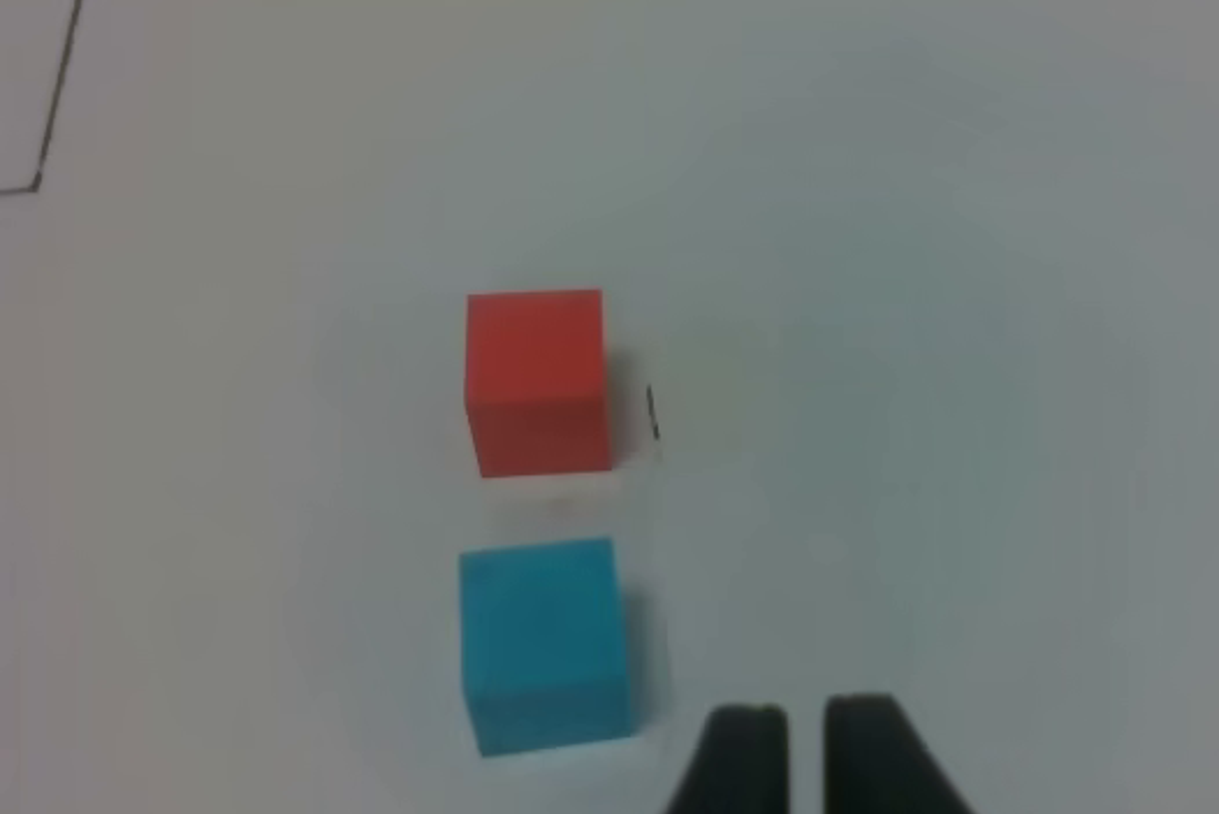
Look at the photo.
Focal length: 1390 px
**How far does the small red matte cube at pixel 534,369 extend at its longest? (in centimetres) Digits only.**
5.3

**Tell me if the small red matte cube at pixel 534,369 would slide into a 9.2cm opening without touching the sides. (Y/N)**
Y

**teleop here, will the small light-blue matte cube at pixel 538,606 fit between the pads at 6cm open? (Y/N)**
Y

